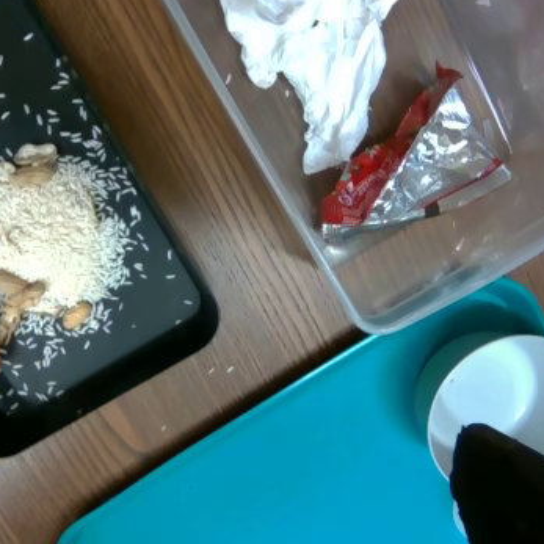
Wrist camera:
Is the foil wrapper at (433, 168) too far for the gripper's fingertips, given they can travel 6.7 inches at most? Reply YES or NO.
YES.
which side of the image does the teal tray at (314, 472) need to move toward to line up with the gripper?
left
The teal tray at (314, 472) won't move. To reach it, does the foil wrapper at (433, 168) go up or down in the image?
down
